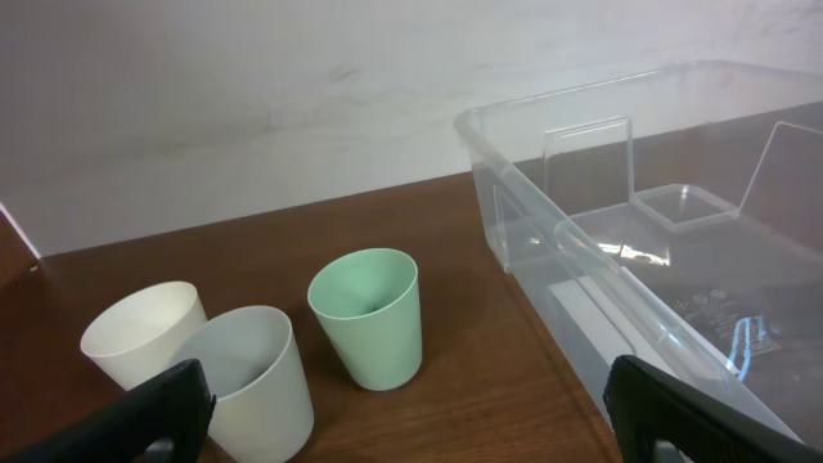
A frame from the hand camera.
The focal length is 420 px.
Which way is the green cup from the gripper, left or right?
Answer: left
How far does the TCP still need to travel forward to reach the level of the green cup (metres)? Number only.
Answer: 0.210
